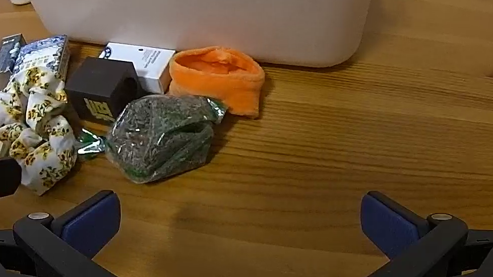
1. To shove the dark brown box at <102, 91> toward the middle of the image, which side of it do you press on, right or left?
Left
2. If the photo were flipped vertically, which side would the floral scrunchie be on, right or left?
Left
